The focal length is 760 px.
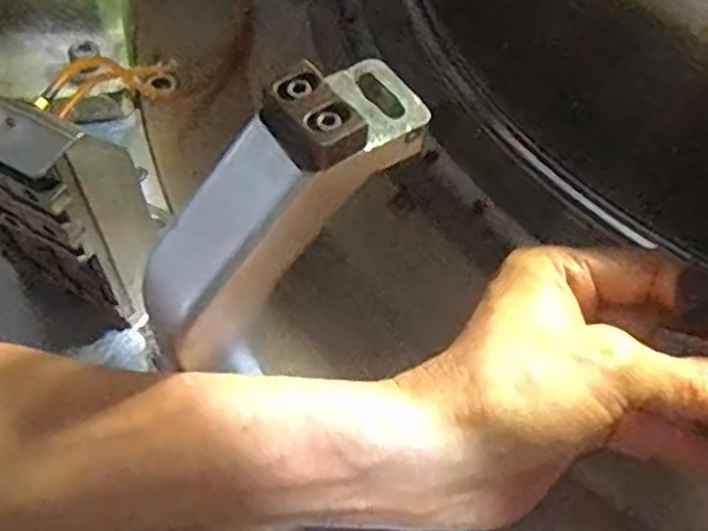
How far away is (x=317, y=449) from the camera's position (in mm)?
263

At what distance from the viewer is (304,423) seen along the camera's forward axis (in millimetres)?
268

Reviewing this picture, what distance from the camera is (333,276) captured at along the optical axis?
0.409 metres

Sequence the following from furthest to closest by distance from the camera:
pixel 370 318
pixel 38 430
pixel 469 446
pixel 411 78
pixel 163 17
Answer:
1. pixel 163 17
2. pixel 411 78
3. pixel 370 318
4. pixel 38 430
5. pixel 469 446

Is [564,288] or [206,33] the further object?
[206,33]

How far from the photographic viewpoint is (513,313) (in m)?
0.279

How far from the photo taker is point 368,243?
0.410 m

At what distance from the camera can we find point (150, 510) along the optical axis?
28.3 cm

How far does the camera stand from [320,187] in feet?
0.806

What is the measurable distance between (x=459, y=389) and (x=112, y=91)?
286mm

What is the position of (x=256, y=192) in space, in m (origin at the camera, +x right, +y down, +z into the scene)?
(-0.032, -0.024, 0.243)

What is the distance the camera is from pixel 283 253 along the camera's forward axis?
10.28 inches

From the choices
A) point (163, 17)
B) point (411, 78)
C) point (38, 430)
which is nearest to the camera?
point (38, 430)

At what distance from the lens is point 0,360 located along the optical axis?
291mm

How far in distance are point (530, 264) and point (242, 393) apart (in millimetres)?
117

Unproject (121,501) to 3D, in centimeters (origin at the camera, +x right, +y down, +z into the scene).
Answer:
(-8.6, 8.6, 27.9)

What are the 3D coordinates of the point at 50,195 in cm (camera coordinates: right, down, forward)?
(-11.4, -2.6, 27.3)

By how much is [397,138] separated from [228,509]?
0.475ft

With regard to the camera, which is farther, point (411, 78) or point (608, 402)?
point (411, 78)

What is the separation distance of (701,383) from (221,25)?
1.255 feet

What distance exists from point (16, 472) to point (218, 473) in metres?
0.074

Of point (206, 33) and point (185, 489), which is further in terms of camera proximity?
point (206, 33)

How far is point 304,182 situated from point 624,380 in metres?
0.121
